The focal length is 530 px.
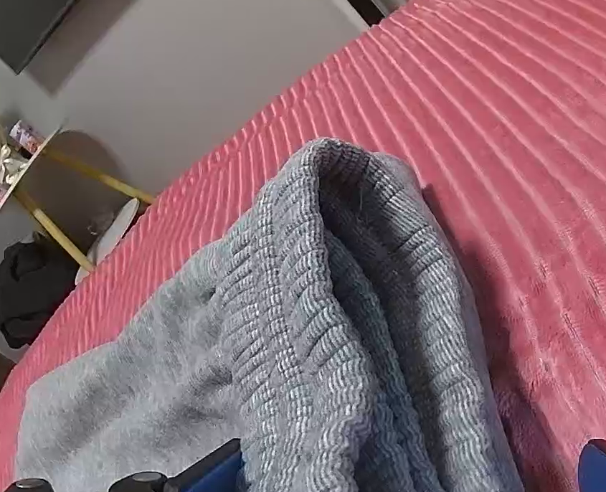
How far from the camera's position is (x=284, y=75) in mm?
1734

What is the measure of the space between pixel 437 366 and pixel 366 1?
4.679 feet

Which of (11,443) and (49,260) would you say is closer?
(11,443)

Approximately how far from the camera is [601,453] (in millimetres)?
96

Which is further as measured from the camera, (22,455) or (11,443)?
(11,443)

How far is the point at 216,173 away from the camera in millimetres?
504

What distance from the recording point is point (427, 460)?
118 millimetres

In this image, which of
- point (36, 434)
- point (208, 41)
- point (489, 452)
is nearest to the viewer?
point (489, 452)

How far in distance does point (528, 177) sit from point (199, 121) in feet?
5.693

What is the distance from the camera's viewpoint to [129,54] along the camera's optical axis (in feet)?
5.504

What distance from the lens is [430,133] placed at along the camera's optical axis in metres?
0.277

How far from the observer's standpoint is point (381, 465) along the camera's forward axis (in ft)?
0.326

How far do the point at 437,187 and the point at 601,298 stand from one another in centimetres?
11.0

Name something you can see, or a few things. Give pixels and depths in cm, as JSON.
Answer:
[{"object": "stacked waistband layers", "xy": [352, 336], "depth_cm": 12.3}, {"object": "small round table", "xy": [48, 222], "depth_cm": 161.5}, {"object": "dark bag", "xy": [29, 287], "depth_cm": 176.3}]

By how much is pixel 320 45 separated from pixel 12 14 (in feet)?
3.508

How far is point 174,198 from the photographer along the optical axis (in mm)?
563

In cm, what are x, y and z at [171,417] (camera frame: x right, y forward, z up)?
(-5.4, 20.0, -6.6)

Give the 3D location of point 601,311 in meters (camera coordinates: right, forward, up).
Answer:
(0.087, 0.139, -0.018)
